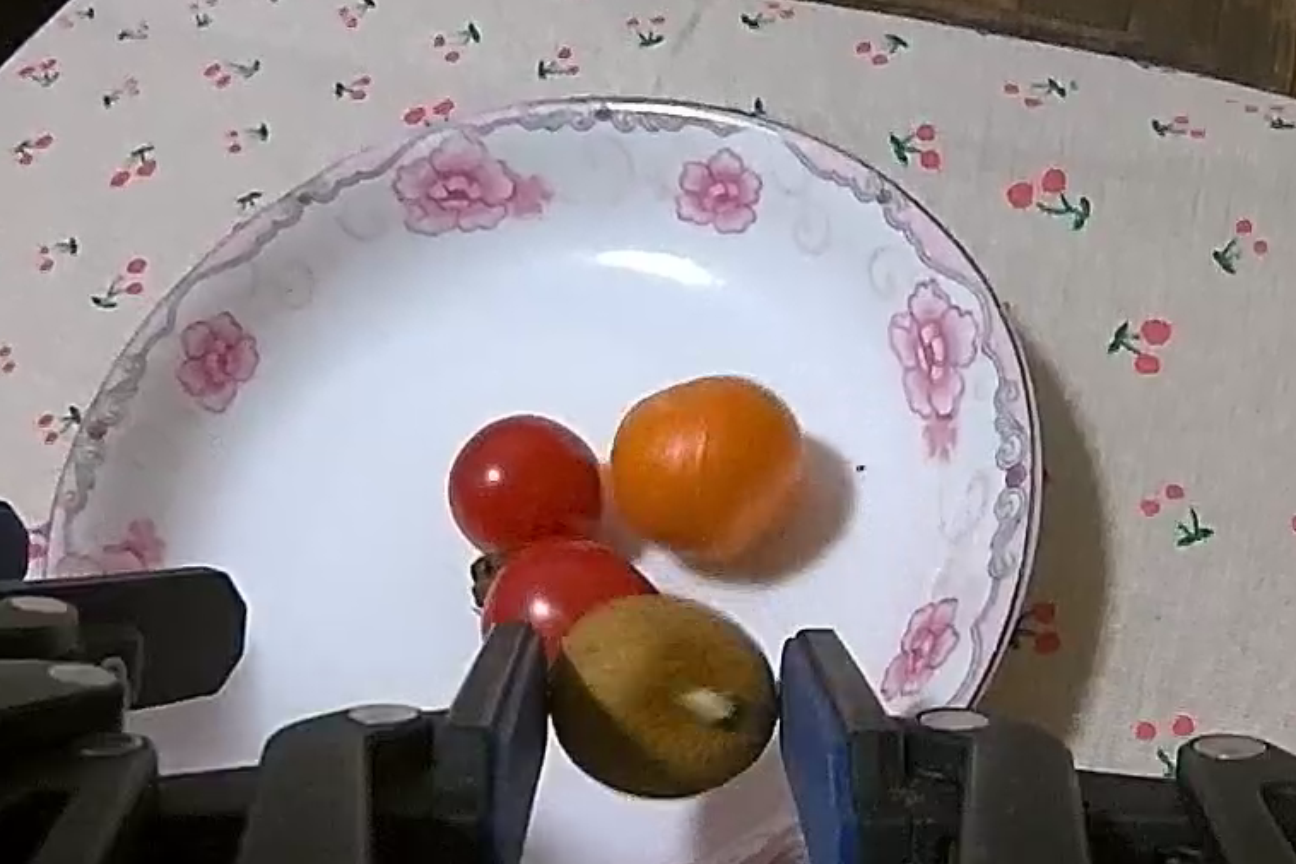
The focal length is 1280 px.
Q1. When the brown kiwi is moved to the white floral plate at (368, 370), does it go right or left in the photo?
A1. left

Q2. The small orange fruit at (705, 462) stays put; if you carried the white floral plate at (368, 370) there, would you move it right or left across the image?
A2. right

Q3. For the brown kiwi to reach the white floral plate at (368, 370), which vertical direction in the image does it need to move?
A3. up

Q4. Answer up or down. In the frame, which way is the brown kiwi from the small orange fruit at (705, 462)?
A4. down

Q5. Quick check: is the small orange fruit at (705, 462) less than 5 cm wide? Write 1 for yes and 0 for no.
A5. 1

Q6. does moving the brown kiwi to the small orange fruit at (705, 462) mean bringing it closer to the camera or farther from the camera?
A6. farther

